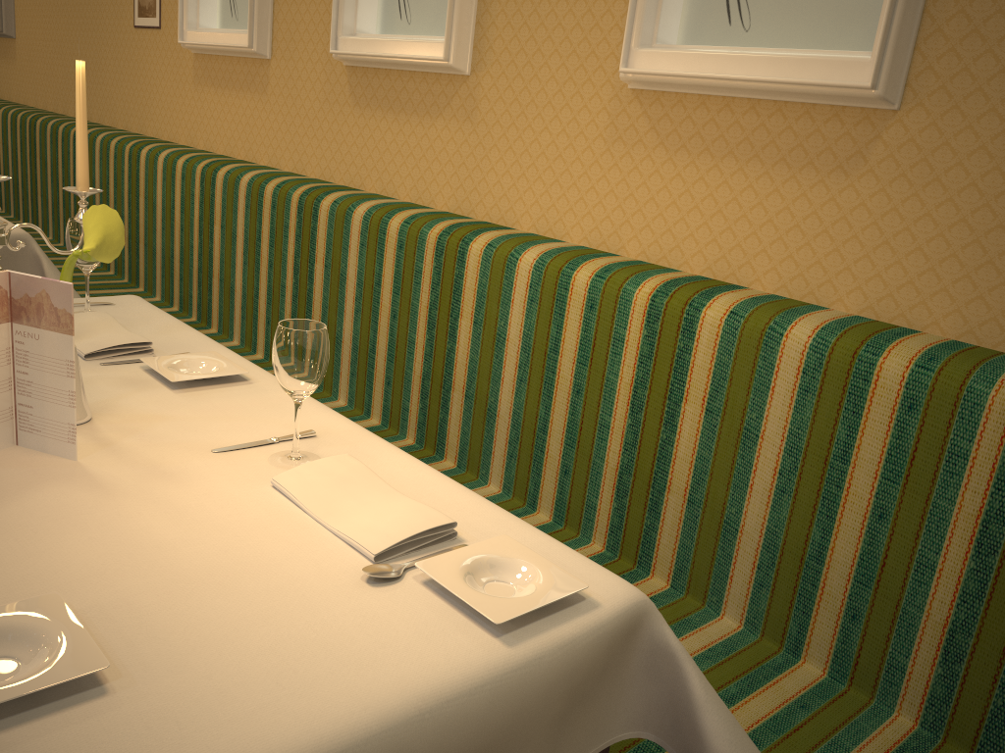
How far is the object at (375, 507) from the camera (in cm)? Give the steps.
Opposite edges: (272, 478), (456, 525)
Real size: about 27.5 cm
Apparent size = sqrt((456 - 272)^2 + (525 - 478)^2) = 190 px
Focal length: about 870 px
Distance = focal length * real size / apparent size = 870 * 27.5 / 190 = 125.9 cm
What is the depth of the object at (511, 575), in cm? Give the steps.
Opposite edges: (416, 563), (587, 585)
Real size: about 21.7 cm
Apparent size = sqrt((587 - 416)^2 + (585 - 563)^2) = 172 px
Distance = focal length * real size / apparent size = 870 * 21.7 / 172 = 109.8 cm
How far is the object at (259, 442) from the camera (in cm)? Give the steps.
Opposite edges: (211, 451), (315, 432)
Real size: about 17.9 cm
Apparent size = sqrt((315 - 211)^2 + (451 - 432)^2) = 106 px
Distance = focal length * real size / apparent size = 870 * 17.9 / 106 = 146.9 cm
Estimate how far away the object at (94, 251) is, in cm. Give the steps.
Opposite edges: (116, 211), (76, 422)
Real size: about 34.3 cm
Apparent size = sqrt((116 - 76)^2 + (422 - 211)^2) = 215 px
Distance = focal length * real size / apparent size = 870 * 34.3 / 215 = 138.8 cm
